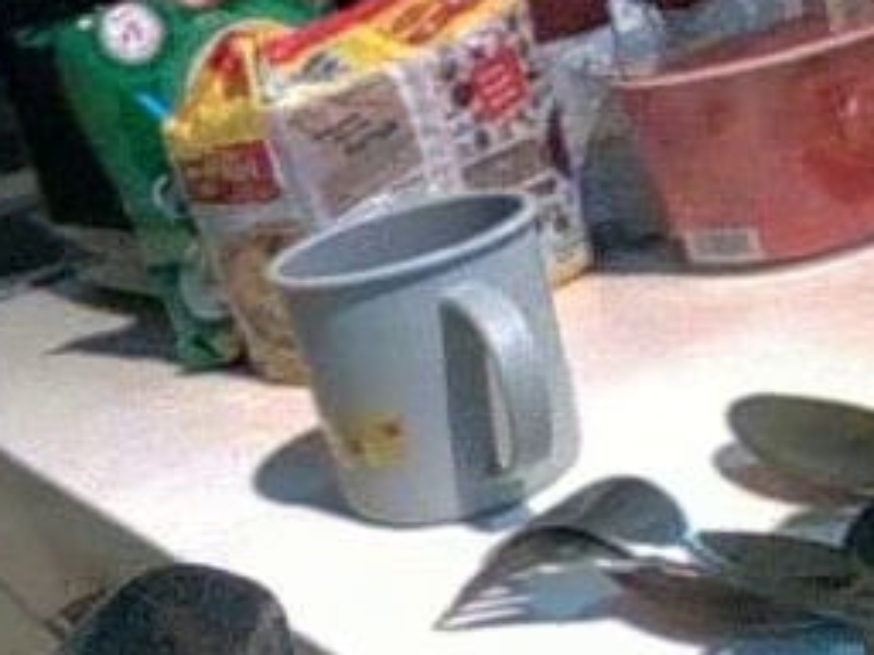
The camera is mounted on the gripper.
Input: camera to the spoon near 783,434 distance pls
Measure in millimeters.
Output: Roughly 385 millimeters
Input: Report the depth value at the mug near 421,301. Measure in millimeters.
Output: Roughly 380 millimeters
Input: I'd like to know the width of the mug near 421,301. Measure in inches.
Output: Roughly 2.9 inches
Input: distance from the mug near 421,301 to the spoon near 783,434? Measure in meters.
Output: Roughly 0.107 meters
